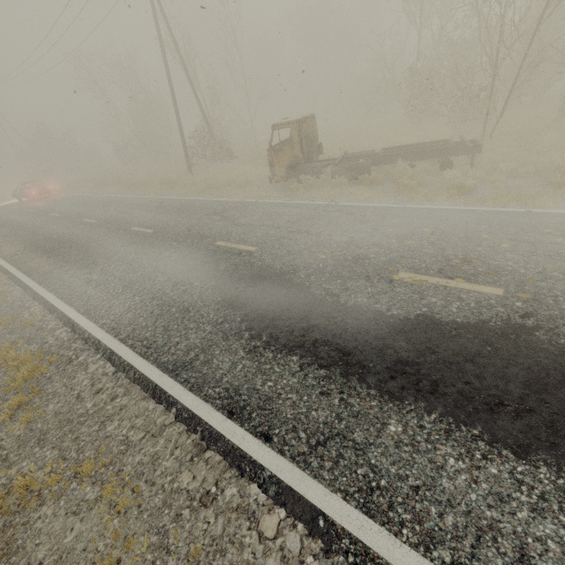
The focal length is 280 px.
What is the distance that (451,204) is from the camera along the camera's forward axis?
7.73 meters

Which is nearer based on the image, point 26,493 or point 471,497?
point 471,497

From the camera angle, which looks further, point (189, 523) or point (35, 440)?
point (35, 440)

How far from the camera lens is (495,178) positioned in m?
8.38

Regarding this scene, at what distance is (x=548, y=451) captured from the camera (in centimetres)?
250

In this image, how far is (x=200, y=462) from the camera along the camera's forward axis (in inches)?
126

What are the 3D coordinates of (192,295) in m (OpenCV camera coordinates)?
(-1.87, 0.27, 5.89)

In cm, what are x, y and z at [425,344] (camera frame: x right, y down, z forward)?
(186, 81, 368)

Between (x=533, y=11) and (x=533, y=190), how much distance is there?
665 inches

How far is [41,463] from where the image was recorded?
11.8 ft

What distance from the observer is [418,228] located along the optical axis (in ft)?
21.2

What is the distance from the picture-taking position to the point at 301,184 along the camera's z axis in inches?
454

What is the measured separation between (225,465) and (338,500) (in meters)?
1.27

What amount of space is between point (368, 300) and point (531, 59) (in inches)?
814

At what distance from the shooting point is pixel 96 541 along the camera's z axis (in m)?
2.79

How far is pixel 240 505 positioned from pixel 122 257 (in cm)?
779

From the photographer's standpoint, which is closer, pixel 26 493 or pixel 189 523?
pixel 189 523

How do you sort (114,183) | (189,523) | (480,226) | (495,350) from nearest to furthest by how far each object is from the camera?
1. (189,523)
2. (495,350)
3. (480,226)
4. (114,183)

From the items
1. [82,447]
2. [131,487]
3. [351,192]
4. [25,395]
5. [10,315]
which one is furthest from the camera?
[351,192]

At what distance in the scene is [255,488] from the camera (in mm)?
2867

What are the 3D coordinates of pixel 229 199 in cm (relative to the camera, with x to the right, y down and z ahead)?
(-229, -354, 1212)

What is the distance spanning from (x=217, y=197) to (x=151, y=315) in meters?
9.18
